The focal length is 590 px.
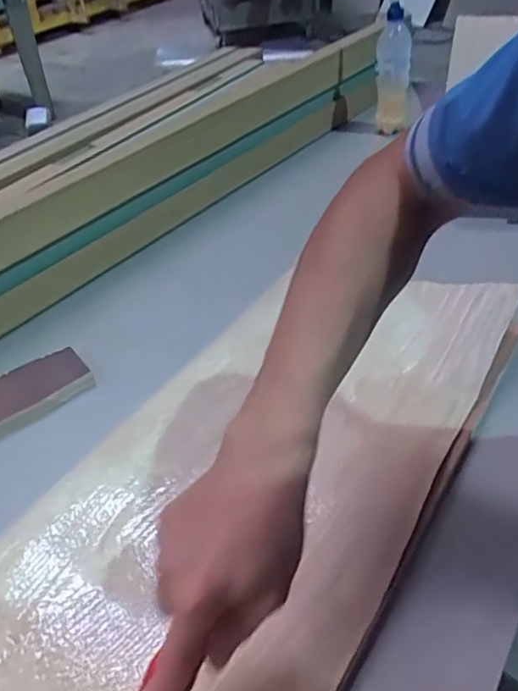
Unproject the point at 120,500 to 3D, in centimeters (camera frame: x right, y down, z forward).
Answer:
(-12.6, 14.1, 53.3)

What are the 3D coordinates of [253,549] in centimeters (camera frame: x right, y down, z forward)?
(-0.3, 11.1, 31.8)

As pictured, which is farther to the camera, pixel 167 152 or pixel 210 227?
pixel 210 227

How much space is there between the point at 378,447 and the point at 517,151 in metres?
0.304

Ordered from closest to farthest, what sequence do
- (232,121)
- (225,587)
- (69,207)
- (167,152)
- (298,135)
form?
(225,587) < (69,207) < (167,152) < (232,121) < (298,135)

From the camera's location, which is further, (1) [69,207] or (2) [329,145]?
(2) [329,145]

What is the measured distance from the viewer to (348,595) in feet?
1.503

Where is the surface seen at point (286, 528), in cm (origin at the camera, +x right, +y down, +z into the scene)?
(1.5, 10.2, 32.6)

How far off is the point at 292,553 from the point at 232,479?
0.053 meters

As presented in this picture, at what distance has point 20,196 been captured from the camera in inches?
42.73

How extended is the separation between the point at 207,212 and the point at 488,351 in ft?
1.846

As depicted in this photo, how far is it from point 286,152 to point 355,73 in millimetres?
263

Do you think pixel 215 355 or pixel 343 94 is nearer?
pixel 215 355

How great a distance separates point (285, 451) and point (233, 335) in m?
0.397

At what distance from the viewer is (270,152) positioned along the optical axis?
1113mm

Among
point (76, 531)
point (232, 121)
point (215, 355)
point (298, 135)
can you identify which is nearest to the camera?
point (76, 531)

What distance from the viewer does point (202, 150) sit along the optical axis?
0.964m

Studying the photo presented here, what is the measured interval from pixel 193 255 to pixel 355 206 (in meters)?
0.618

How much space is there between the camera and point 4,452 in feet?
2.071

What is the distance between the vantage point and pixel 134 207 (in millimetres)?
890

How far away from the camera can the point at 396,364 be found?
0.652 m

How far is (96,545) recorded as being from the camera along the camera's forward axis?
50.2 centimetres

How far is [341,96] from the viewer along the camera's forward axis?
124.7 cm
